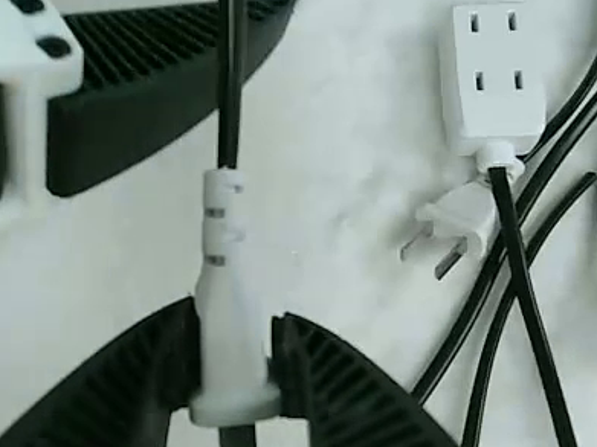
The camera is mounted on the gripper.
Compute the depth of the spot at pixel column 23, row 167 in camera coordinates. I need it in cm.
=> 10.1
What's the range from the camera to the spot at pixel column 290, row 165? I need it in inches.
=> 9.4
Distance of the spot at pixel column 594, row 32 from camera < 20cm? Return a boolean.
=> false
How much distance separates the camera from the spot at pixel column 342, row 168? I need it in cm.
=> 23.8
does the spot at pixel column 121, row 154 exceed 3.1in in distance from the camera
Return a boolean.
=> true
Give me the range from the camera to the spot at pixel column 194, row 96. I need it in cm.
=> 12.0
